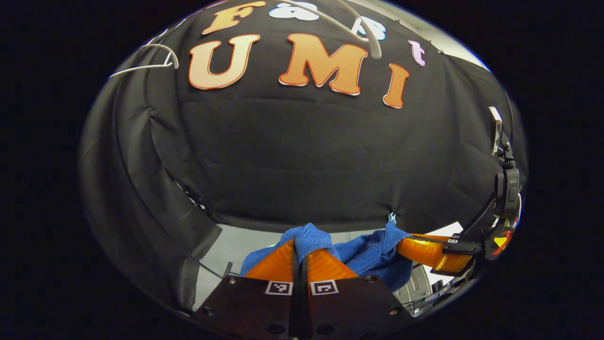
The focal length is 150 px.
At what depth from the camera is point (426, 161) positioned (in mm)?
696

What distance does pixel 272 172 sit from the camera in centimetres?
74.3

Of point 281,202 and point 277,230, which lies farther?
point 277,230

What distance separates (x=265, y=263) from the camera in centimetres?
9.4

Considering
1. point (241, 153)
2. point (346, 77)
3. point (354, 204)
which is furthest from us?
point (354, 204)

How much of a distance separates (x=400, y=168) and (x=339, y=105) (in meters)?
0.559

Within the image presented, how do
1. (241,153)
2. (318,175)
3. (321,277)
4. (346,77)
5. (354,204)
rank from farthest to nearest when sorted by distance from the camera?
1. (354,204)
2. (318,175)
3. (241,153)
4. (346,77)
5. (321,277)

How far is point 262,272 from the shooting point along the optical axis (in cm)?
8.0

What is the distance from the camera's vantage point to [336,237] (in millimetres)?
1044

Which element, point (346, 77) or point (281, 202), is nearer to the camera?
point (346, 77)

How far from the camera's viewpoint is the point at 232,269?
27.68 inches

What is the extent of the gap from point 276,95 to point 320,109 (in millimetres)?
190

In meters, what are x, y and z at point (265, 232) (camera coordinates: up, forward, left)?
(-0.508, 1.038, 0.274)

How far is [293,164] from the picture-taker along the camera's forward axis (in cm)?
72.5

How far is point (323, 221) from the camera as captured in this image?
1.035 m

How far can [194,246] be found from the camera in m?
0.709

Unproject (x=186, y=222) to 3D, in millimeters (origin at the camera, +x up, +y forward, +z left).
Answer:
(-346, 683, 715)

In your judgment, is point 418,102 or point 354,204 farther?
point 354,204

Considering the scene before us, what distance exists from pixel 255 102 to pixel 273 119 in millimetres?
111

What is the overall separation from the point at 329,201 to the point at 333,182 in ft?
0.549

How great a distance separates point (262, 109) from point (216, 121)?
0.218m

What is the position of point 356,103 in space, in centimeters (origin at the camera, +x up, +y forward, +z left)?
(34.4, 56.2, -23.9)

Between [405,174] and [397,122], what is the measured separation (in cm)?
38.6
